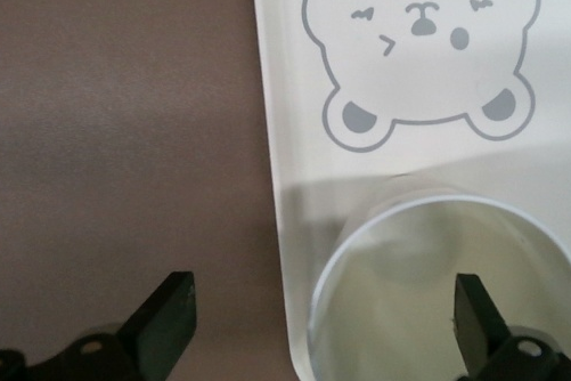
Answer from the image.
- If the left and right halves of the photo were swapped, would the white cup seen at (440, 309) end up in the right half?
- no
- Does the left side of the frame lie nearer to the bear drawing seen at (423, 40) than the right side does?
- no
